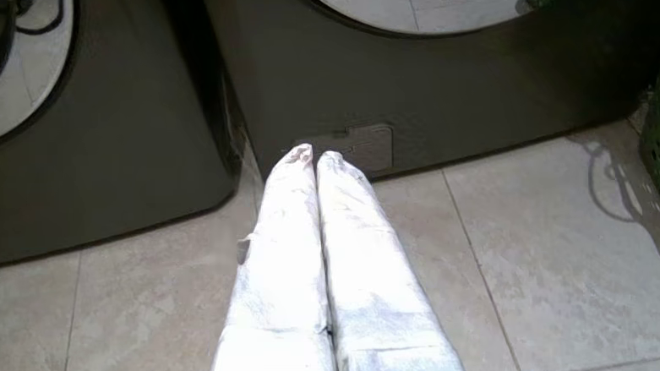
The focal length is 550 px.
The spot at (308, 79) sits seven hundred eighty-eight millimetres from the camera.
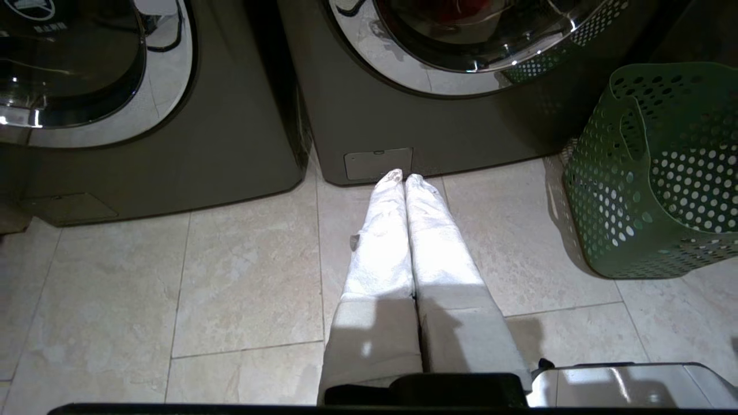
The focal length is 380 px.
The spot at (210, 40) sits six hundred four millimetres from the camera.
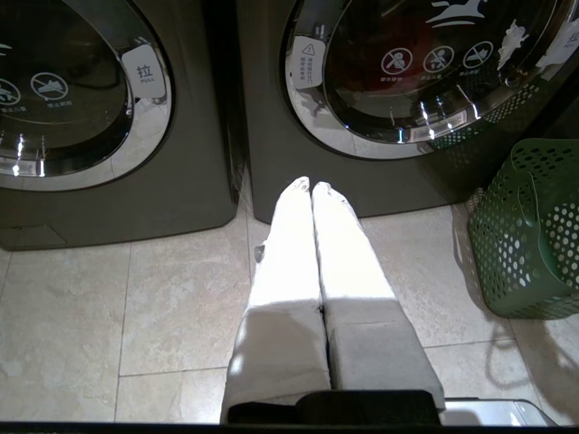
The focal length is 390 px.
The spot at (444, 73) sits seven hundred thirty-eight millimetres from the camera.
